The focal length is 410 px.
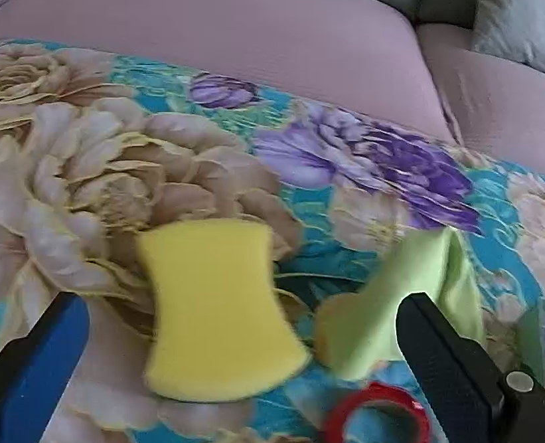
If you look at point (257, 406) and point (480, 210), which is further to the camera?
point (480, 210)

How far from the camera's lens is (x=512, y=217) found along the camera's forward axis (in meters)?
0.335

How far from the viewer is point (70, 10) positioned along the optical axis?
0.491 m

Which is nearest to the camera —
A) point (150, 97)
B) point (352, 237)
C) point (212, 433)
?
point (212, 433)

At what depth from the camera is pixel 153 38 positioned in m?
0.455

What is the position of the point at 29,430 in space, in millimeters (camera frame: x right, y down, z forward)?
(-52, 48, 70)

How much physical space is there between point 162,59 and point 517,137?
465 mm

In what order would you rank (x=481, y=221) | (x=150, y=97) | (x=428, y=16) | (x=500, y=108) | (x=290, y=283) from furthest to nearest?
(x=428, y=16)
(x=500, y=108)
(x=150, y=97)
(x=481, y=221)
(x=290, y=283)

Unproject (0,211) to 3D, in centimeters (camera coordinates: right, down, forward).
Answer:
(-18.6, -0.3, 23.5)

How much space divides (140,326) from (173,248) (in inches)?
1.92

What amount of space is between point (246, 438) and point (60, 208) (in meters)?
0.186

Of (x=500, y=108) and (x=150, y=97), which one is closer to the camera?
(x=150, y=97)

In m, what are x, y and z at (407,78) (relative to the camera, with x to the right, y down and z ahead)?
(0.189, -0.193, 0.515)

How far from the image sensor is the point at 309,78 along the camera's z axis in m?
0.446

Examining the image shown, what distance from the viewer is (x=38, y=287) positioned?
0.694ft

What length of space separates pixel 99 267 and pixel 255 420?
0.416 feet

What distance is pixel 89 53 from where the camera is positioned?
40.0 centimetres

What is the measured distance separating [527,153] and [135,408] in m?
0.514

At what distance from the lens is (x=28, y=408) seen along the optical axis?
72mm

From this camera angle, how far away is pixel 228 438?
0.603 feet

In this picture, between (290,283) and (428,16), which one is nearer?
(290,283)

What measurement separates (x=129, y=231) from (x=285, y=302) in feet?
0.354

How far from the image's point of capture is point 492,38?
0.648 m
